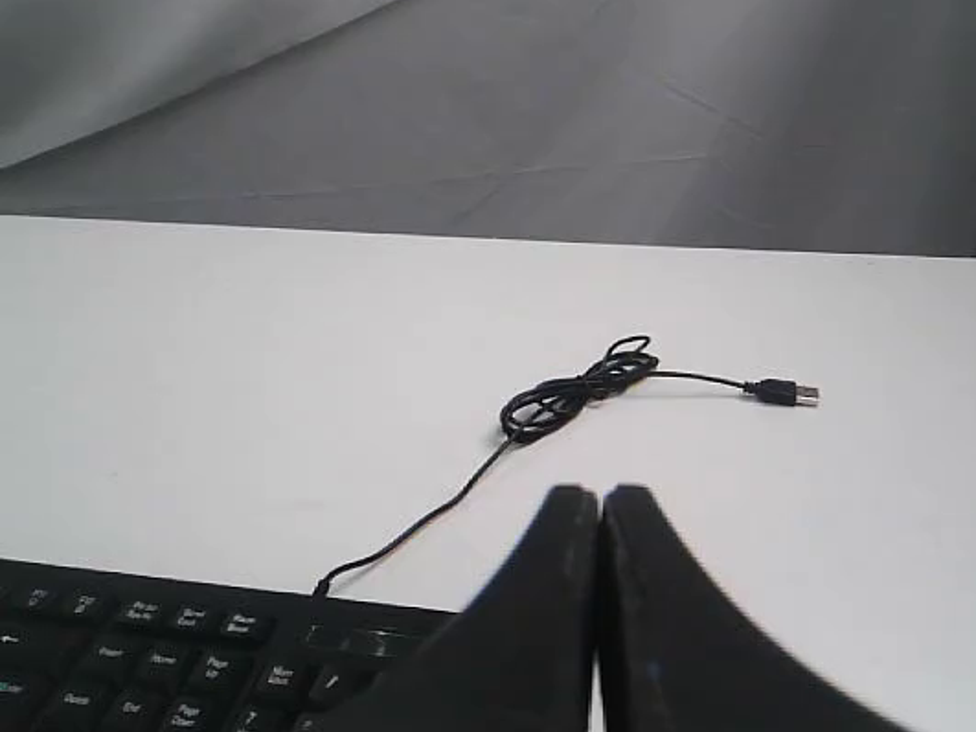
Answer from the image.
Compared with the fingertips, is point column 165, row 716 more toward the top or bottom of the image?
Bottom
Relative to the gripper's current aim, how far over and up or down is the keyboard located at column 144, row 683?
Left: 0.148 m, down: 0.140 m
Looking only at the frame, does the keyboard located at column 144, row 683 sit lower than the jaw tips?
Yes
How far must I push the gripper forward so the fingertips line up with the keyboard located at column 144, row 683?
0.148 m
